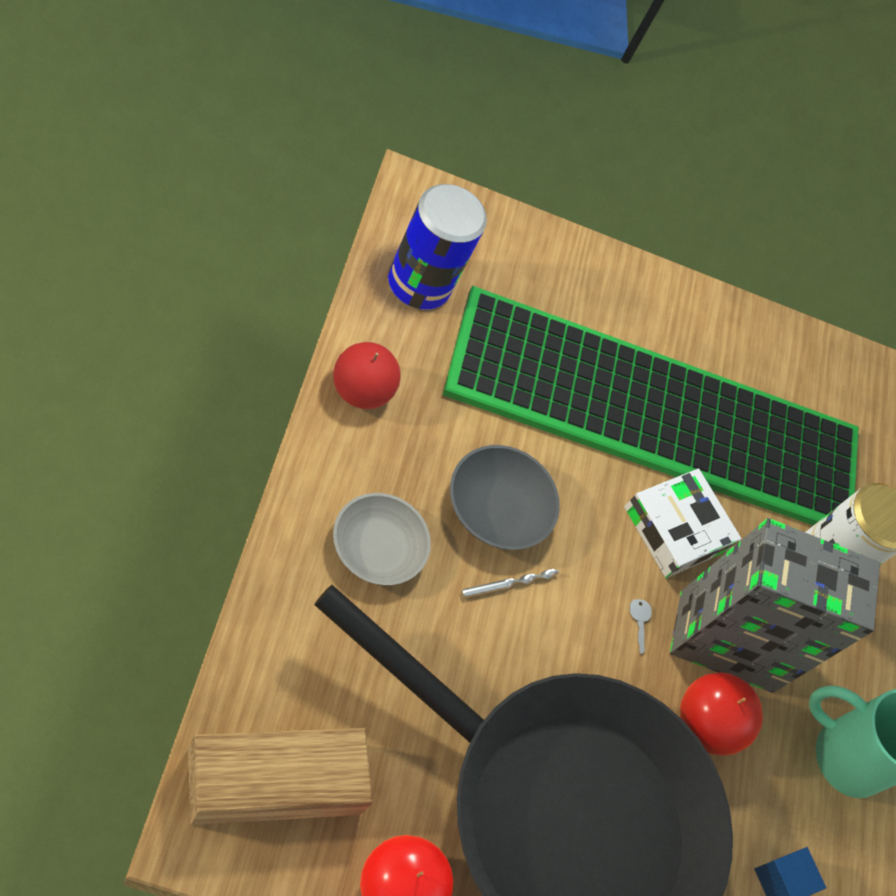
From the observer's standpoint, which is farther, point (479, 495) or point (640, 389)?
point (640, 389)

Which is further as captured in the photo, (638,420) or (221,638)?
(638,420)

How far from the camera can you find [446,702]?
3.542 feet

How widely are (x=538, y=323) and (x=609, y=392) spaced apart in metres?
0.10

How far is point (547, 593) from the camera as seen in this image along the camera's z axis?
3.971 ft

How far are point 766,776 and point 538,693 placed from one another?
0.23 m

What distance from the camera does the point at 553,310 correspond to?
136.5 centimetres

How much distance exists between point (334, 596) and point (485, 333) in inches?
13.94

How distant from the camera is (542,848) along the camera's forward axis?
109.4cm

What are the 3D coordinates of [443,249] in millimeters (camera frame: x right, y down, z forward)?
(-4, -183, 1227)

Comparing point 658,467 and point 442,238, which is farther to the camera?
point 658,467

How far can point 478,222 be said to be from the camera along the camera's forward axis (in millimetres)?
1229

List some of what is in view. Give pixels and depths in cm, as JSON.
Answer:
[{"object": "can", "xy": [436, 246], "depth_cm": 122.6}, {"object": "keyboard", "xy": [650, 409], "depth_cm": 132.0}]

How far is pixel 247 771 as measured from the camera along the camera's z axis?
3.330 ft

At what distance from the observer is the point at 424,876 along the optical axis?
994 millimetres

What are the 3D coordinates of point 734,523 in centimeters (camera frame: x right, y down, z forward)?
(28.1, 7.4, 130.7)

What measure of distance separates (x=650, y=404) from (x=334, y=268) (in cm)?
91.8

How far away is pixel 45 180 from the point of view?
204.1 cm
